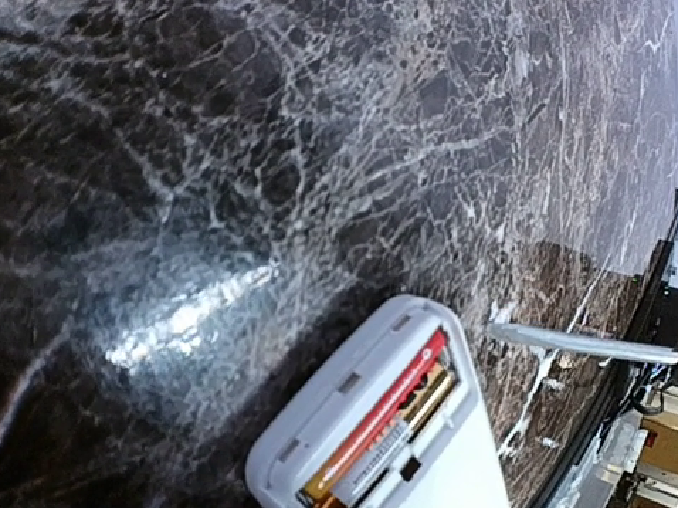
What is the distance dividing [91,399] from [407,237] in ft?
0.238

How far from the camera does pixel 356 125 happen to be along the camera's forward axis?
8.9cm

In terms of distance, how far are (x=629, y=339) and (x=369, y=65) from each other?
380mm

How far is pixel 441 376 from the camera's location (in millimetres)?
100

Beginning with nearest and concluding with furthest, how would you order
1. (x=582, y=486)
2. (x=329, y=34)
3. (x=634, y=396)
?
(x=329, y=34)
(x=582, y=486)
(x=634, y=396)

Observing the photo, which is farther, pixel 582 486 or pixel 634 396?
pixel 634 396

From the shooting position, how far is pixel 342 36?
8.3 cm

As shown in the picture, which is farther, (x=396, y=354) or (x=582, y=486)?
(x=582, y=486)

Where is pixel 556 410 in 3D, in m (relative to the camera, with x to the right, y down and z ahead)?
(0.119, 0.084, 0.238)

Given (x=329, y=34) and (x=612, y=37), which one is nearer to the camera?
(x=329, y=34)

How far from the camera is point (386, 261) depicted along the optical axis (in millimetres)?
103

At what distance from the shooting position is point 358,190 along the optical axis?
0.305 feet

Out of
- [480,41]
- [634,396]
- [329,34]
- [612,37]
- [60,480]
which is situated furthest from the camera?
[634,396]

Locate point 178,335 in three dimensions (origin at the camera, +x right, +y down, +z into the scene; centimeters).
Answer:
(-2.5, 1.2, 7.1)

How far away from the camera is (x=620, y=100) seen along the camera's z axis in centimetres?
22.6

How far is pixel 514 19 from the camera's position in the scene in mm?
127

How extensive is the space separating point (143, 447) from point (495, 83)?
0.121 meters

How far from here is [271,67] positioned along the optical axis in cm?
7.4

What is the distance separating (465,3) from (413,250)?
63 millimetres

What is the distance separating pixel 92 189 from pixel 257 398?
4.7cm

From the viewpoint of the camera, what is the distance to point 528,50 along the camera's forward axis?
0.446 feet

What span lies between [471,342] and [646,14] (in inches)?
11.45

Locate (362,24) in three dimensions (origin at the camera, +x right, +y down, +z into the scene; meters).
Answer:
(0.005, -0.043, 0.085)
